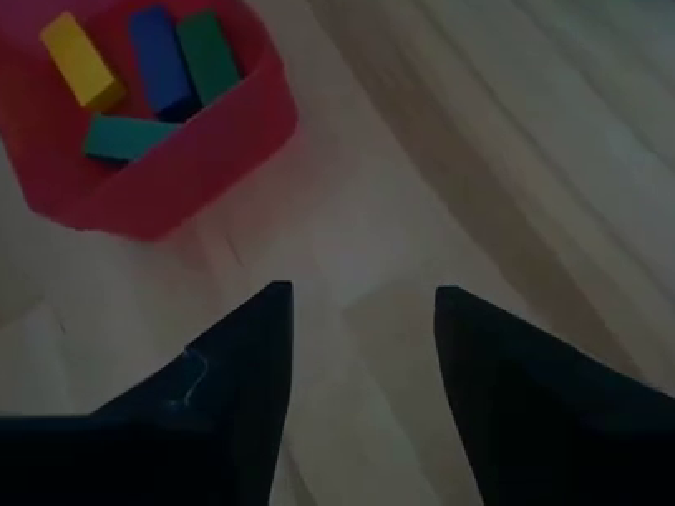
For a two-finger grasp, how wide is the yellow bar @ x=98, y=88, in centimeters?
Maybe 2.5cm.
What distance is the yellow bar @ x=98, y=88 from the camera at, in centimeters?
I'd estimate 30.8cm.
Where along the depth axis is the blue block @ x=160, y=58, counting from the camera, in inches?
Somewhere near 11.9in.
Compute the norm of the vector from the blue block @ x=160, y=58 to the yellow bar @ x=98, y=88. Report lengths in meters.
My estimate is 0.040m.
